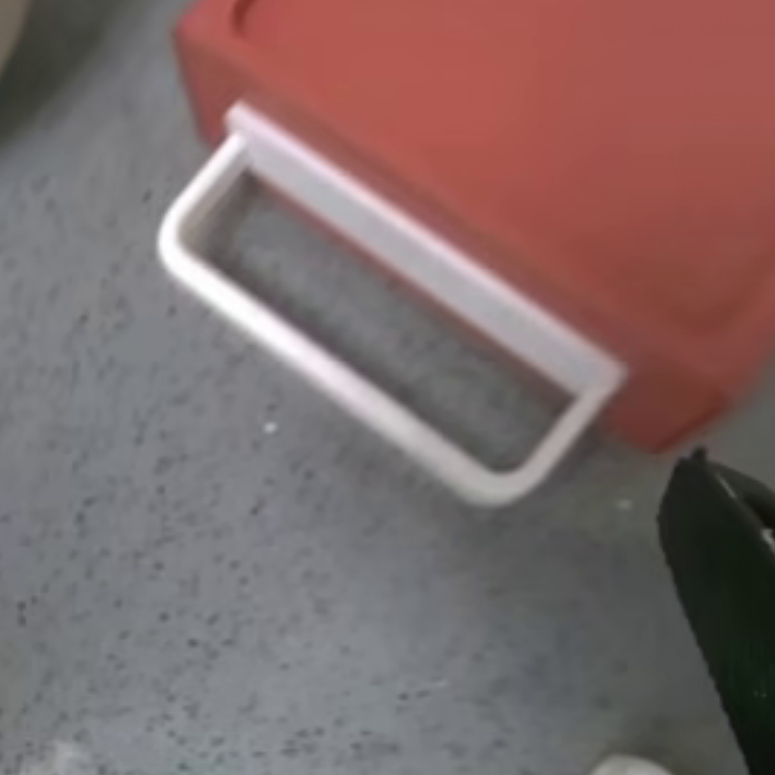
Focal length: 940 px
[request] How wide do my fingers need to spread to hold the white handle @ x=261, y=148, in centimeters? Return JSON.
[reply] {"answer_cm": 5.8}
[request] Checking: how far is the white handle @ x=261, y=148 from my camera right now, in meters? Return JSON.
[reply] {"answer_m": 0.303}
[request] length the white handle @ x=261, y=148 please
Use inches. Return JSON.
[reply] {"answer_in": 5.8}
